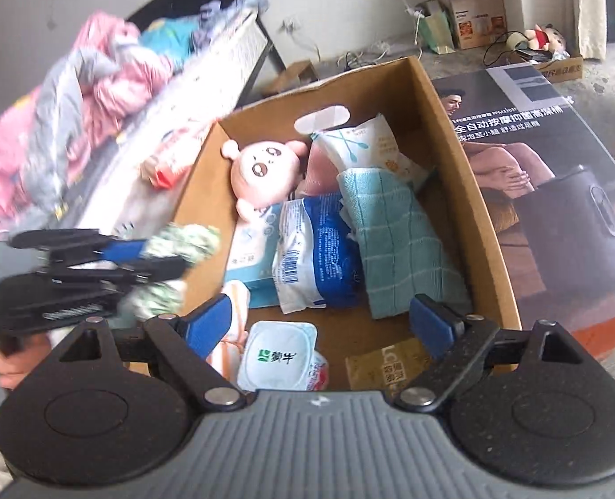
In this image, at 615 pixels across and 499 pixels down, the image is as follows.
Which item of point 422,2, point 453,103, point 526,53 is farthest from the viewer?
point 422,2

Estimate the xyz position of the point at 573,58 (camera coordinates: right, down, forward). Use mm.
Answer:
(1105, -766, 876)

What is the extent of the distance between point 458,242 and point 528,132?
12.08 inches

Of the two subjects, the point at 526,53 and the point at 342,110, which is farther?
the point at 526,53

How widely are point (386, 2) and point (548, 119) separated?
1620mm

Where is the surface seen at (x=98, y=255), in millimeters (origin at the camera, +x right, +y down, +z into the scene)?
(-182, 8, 251)

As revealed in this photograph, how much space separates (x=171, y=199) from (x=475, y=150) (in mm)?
560

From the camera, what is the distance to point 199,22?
1449 mm

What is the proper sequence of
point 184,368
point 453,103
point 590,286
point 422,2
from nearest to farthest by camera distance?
point 184,368 < point 590,286 < point 453,103 < point 422,2

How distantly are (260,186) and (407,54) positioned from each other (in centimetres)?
153.1

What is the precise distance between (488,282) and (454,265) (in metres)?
0.099

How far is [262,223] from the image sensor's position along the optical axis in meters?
0.429

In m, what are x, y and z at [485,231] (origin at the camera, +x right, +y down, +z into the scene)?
(0.113, -0.010, 0.191)

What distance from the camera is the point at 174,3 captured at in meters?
1.512

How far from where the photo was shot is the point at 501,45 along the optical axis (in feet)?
4.026

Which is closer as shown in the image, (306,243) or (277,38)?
(306,243)

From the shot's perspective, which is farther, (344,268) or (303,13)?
(303,13)

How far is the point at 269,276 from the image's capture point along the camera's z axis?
37.5 centimetres

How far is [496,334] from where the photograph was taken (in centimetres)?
8.1

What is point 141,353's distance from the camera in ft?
0.272

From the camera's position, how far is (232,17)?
137.4cm

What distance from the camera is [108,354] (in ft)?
0.221

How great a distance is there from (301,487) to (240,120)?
473 millimetres
